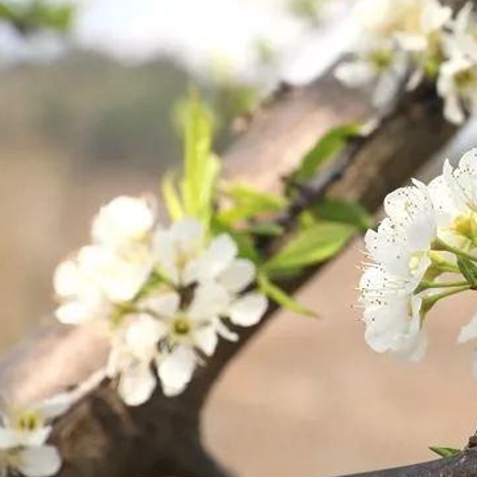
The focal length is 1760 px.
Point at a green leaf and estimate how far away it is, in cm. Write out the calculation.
Pixel: (197, 157)
Edges: (193, 90), (204, 223)
Size in the image = √((204 - 193)² + (223 - 90)²) = 133 px
Physical size ≈ 3.0 cm
Distance from the camera = focal length · physical size / size in the image = 1760 · 3.0 / 133 = 39.7 cm
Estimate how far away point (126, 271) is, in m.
0.357
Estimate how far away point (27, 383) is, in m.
0.392
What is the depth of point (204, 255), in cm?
36.2
